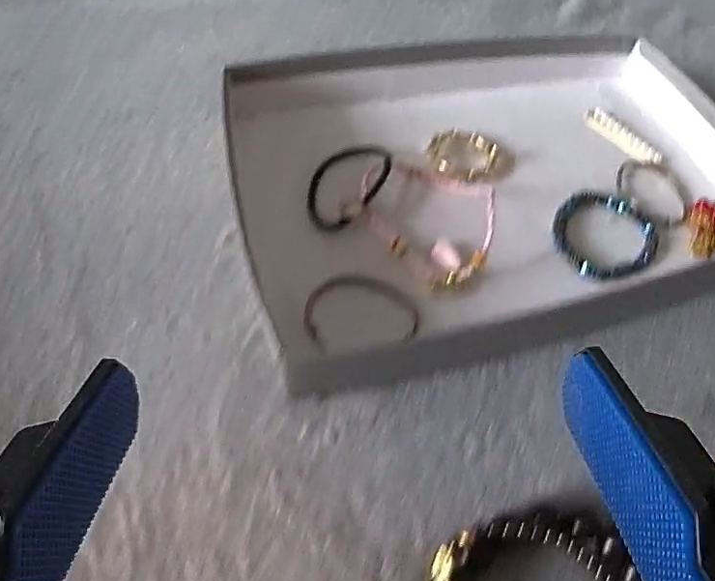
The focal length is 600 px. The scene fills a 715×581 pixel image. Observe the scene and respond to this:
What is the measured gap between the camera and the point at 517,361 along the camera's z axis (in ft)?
0.817

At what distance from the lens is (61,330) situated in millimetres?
239

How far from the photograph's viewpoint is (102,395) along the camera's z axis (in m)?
0.098

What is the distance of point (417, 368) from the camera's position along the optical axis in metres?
0.233

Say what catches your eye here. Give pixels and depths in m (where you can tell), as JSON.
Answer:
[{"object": "grey tray", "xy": [541, 304]}, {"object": "grey bedspread", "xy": [111, 107], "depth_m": 0.334}, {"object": "blue beaded bracelet", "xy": [606, 235]}]

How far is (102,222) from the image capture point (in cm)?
27.8

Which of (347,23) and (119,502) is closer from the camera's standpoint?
(119,502)

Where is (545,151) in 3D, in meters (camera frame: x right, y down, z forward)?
(0.112, -0.080, 0.333)

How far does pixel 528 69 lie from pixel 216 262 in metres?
0.241

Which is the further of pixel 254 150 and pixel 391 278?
pixel 254 150

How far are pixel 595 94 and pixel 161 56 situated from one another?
305 mm

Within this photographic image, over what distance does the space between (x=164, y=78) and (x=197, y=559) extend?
294mm

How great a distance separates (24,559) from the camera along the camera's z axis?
67mm

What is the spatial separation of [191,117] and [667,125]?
1.031 ft

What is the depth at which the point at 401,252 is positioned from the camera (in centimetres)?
27.7

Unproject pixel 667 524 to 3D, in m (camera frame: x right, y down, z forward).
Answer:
(0.044, 0.035, 0.073)

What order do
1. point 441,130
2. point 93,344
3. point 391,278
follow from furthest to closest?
point 441,130
point 391,278
point 93,344

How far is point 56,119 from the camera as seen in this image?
32.0 centimetres
